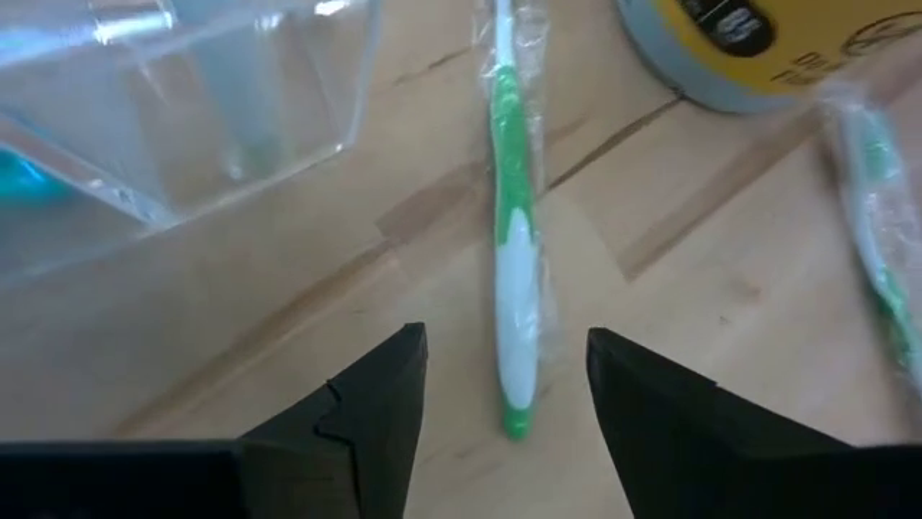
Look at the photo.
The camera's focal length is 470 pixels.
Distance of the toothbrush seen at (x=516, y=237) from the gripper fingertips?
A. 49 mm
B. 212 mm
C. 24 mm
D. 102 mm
A. 49 mm
